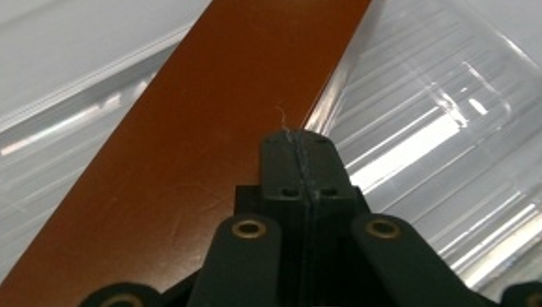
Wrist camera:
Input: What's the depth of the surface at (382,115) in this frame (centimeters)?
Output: 18.4 cm
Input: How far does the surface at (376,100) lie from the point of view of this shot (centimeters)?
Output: 18.7 cm
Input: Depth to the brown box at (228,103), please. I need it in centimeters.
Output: 10.7 cm
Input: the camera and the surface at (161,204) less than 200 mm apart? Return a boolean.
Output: True
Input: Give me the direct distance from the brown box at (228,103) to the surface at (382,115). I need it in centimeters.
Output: 9.8 cm
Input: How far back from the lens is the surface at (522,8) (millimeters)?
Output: 211 mm
